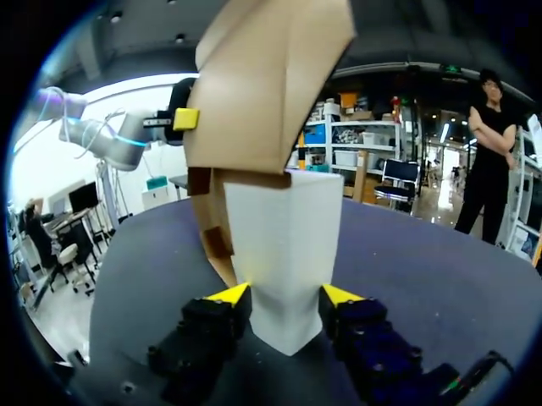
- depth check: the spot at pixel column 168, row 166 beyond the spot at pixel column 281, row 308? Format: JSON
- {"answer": true}
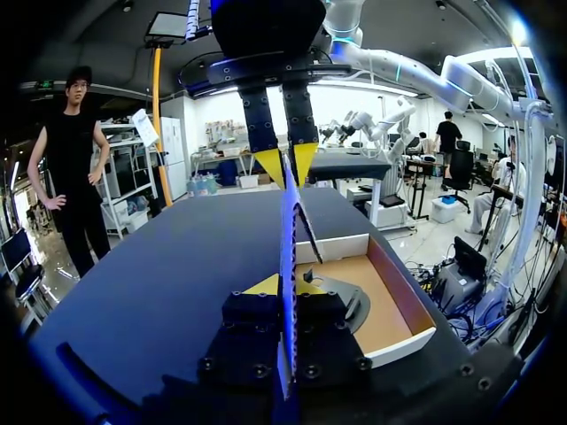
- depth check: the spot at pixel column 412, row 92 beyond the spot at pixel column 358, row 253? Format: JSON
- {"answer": true}
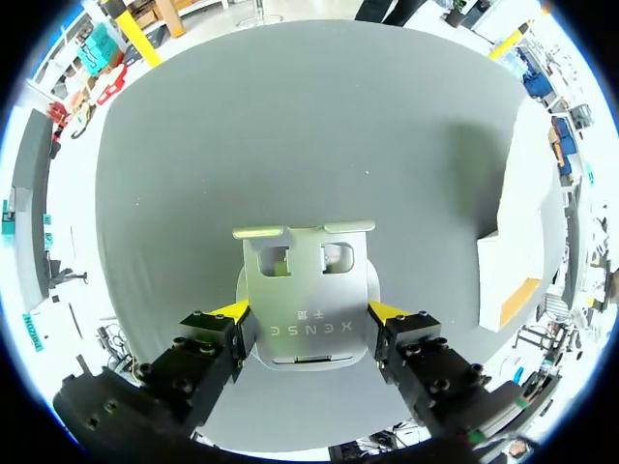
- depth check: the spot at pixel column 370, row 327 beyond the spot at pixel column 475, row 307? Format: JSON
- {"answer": false}
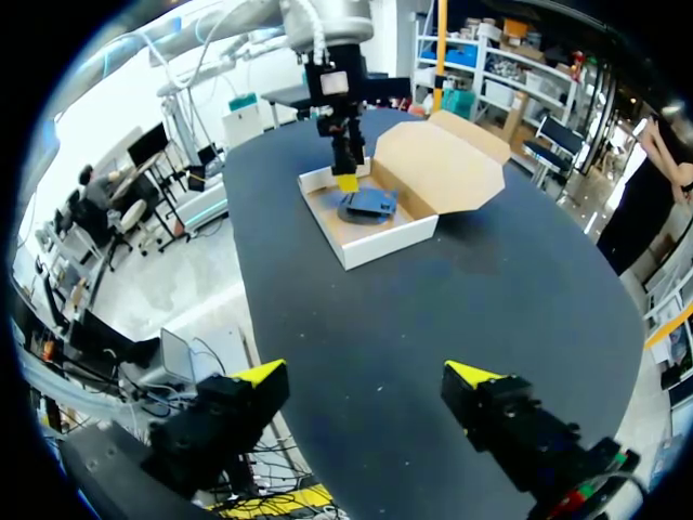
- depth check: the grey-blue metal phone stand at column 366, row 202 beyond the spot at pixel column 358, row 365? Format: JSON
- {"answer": true}
